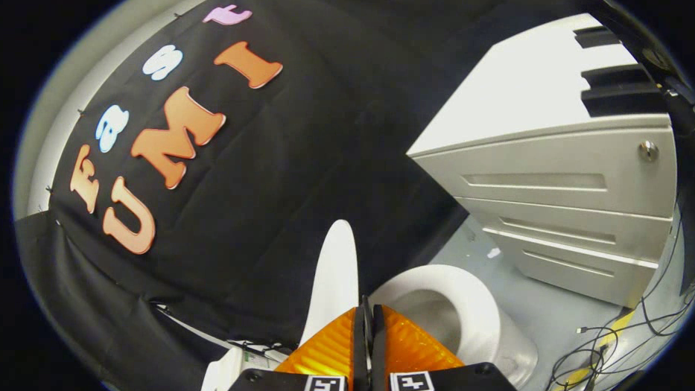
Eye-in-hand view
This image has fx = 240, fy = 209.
Prompt: Between the point at x=459, y=58 and the point at x=397, y=220, how far is it in cm? Just the number.
Response: 88.2

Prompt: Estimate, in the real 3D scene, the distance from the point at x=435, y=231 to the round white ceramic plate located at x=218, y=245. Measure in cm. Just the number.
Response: round white ceramic plate not found

Prompt: Point to the black cloth, then give the depth in cm.
Response: x=346, y=118, 94.4 centimetres

